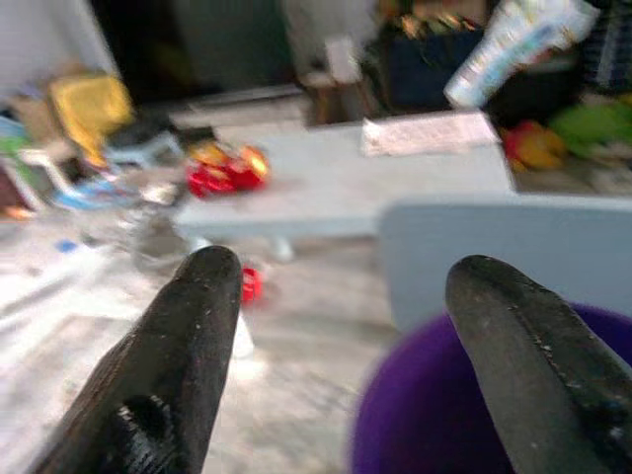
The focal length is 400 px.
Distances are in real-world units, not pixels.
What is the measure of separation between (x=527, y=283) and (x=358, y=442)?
0.26 metres

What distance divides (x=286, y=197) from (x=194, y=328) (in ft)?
2.81

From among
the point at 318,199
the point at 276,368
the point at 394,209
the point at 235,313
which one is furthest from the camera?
the point at 276,368

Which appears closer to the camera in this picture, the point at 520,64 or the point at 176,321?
the point at 176,321

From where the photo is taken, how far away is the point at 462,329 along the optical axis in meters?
0.10

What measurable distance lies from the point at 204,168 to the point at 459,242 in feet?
2.23

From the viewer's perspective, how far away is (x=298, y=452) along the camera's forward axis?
0.90 metres

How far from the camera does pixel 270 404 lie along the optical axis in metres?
1.01

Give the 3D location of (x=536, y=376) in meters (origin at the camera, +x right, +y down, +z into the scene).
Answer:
(0.037, 0.024, 0.067)

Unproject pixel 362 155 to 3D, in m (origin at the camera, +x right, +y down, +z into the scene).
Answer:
(0.112, -0.207, 1.016)

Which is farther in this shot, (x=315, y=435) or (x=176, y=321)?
(x=315, y=435)

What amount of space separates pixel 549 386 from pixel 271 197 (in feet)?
2.90

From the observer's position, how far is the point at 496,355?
8.3 cm

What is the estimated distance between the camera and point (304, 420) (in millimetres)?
959

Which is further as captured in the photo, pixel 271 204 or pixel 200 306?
pixel 271 204

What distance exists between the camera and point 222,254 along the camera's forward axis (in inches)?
3.78

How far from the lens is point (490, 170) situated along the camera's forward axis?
33.92 inches

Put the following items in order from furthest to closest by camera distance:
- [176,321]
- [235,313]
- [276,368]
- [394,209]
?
[276,368] → [394,209] → [235,313] → [176,321]

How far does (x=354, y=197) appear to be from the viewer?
2.825 feet

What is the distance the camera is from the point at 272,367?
109.8cm

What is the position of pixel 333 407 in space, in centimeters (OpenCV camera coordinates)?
(3.6, 41.4, 97.2)

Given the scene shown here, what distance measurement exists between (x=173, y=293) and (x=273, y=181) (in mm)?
936

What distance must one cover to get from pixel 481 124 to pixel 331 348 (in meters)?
0.72
